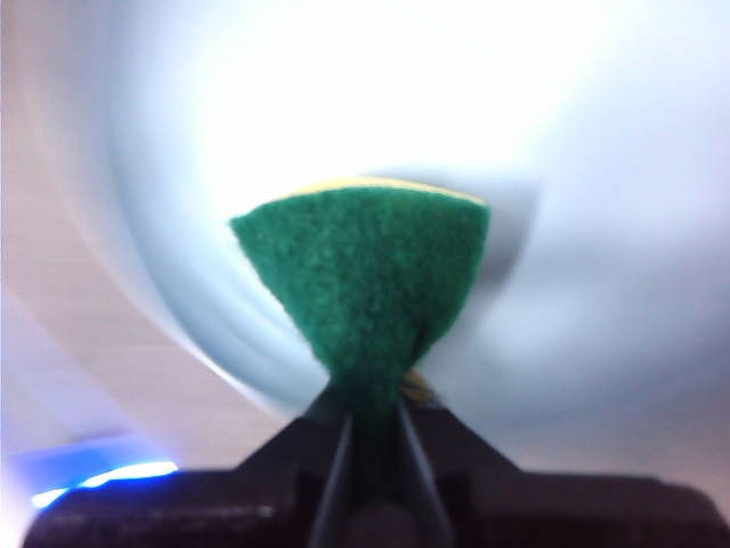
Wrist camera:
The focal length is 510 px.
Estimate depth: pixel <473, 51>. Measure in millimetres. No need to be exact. around 175 mm
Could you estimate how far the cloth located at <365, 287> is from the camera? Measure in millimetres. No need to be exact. around 116 mm
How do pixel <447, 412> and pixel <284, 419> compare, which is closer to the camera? pixel <447, 412>
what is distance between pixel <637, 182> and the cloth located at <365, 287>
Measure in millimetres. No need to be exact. around 116 mm
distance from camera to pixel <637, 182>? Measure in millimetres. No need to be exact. around 177 mm
